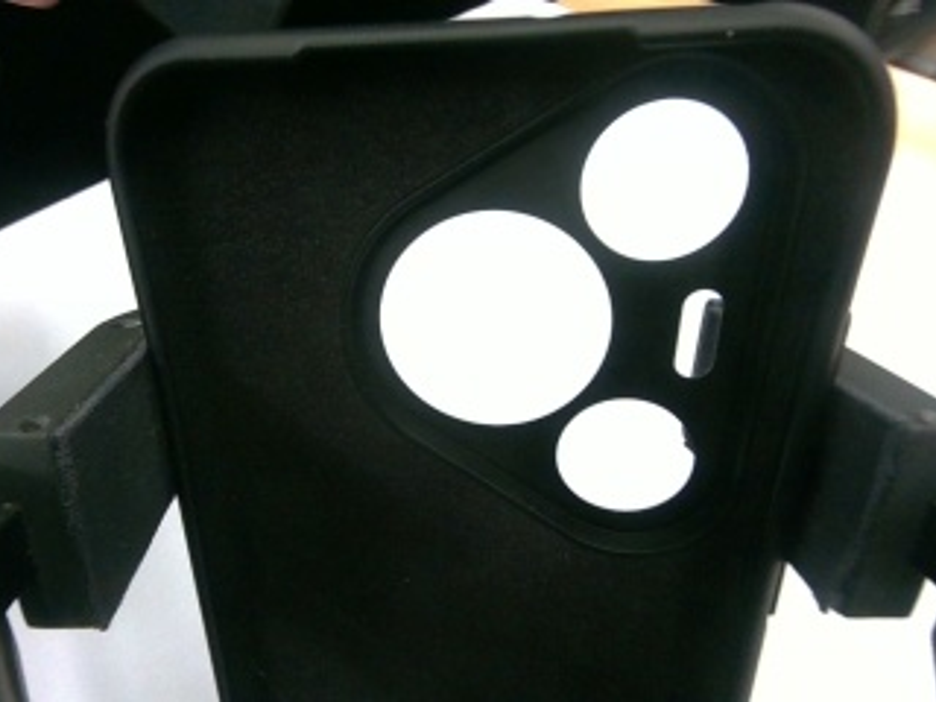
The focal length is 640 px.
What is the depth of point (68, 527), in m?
0.068
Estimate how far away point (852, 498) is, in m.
0.073
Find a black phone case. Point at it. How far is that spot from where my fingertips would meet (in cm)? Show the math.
Where the fingertips would meet: at (447, 387), depth ≈ 11.2 cm
Black phone case: at (416, 577), depth ≈ 8.1 cm
Forward = object depth - fingertip depth = 8.1 - 11.2 = -3.1 cm
Right of the fingertips ≈ -0.6 cm
Down from the fingertips ≈ 2.2 cm
Total distance = sqrt(forward^2 + right^2 + down^2) = sqrt((-3.1)^2 + (-0.6)^2 + 2.2^2) = 3.8 cm
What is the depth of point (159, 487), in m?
0.082
